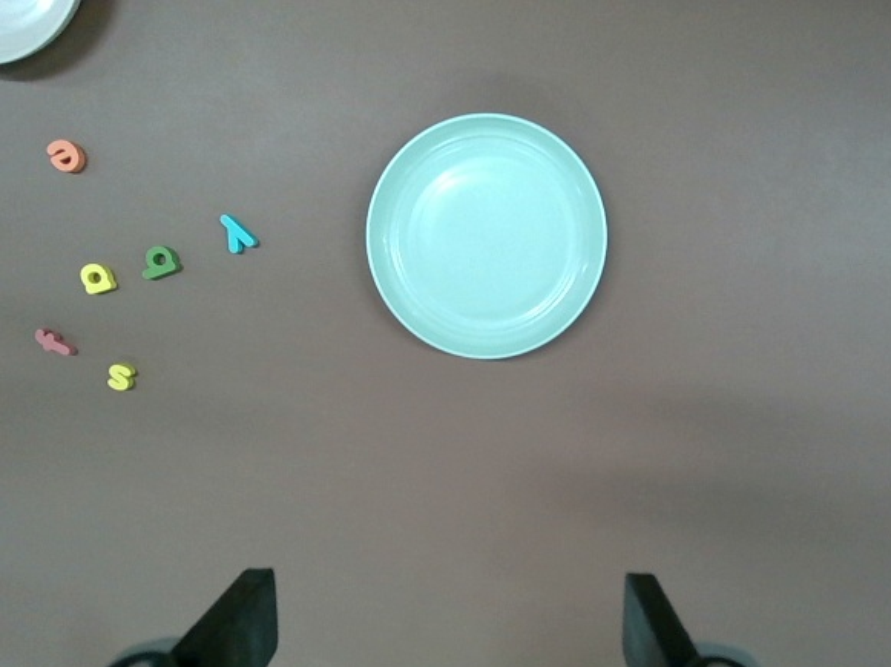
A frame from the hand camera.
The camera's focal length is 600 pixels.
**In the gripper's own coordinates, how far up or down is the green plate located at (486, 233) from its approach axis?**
135 millimetres up

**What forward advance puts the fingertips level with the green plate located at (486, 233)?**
361 millimetres

